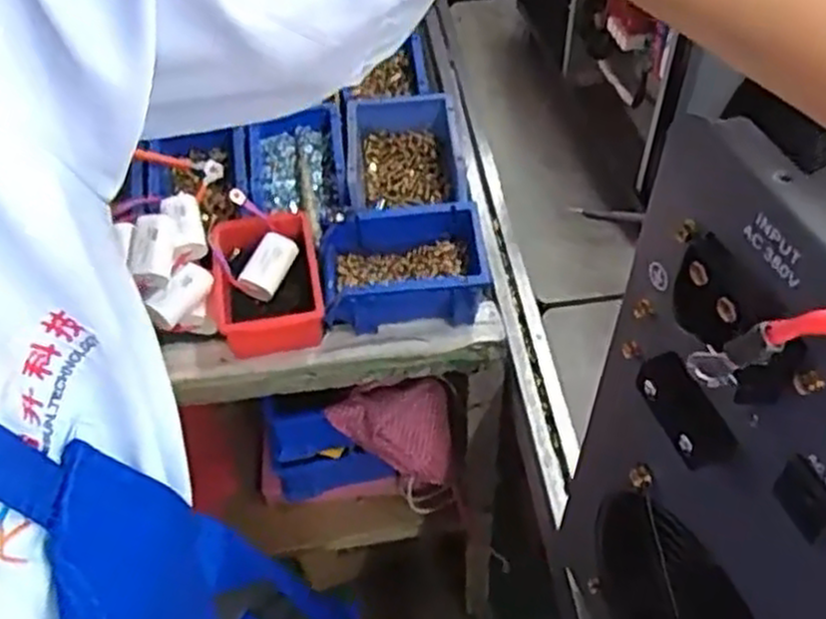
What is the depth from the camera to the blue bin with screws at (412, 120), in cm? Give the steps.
Edges: (346, 156), (464, 157)
Actual size parallel to the image plane: about 13.0 cm
Size in pixels = sqrt((464 - 346)^2 + (157 - 156)^2) = 118 px
Focal length: about 790 px
Depth = focal length * actual size / size in pixels = 790 * 13.0 / 118 = 87.0 cm
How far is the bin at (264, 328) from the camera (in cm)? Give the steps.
Edges: (269, 213), (269, 354)
Actual size parallel to the image plane: about 14.0 cm
Size in pixels = 354 - 213 = 141 px
Depth = focal length * actual size / size in pixels = 790 * 14.0 / 141 = 78.4 cm
